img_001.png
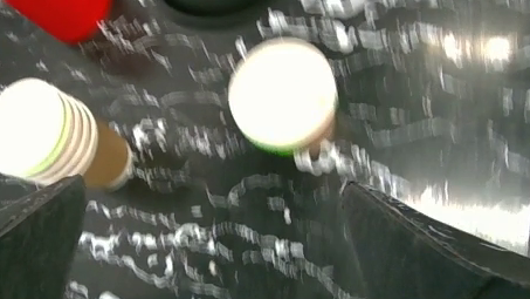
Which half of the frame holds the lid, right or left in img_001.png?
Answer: left
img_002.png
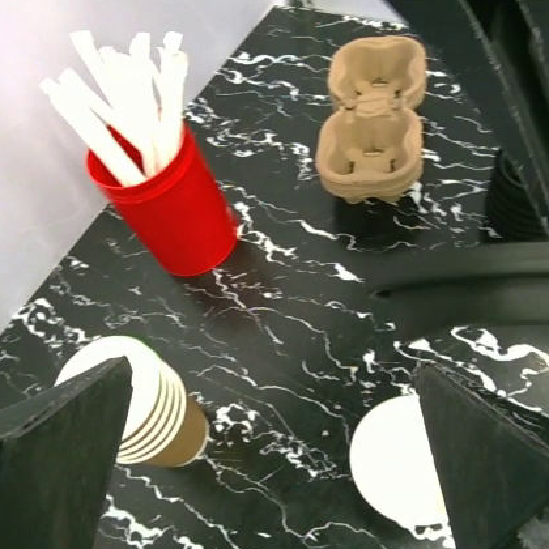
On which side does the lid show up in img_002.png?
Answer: right
